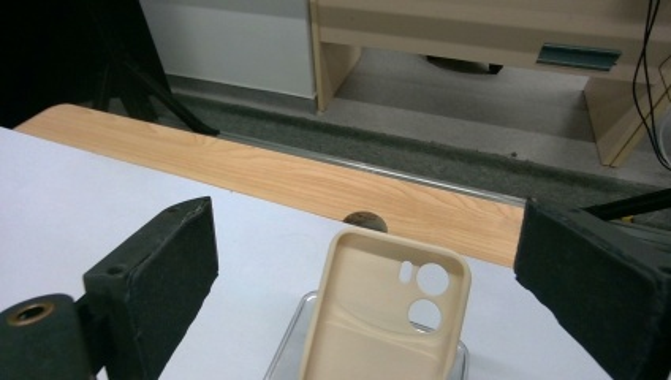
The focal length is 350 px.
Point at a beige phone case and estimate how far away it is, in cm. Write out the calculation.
Pixel: (366, 344)
Opposite edges: (317, 301), (460, 331)
Span in the image = √((460 − 317)² + (331 − 301)²) = 146 px
True span ≈ 8.0 cm
Distance = focal length × true span / span in the image = 350 × 8.0 / 146 = 19.2 cm
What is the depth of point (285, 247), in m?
0.324
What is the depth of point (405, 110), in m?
1.606
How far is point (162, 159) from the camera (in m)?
0.454
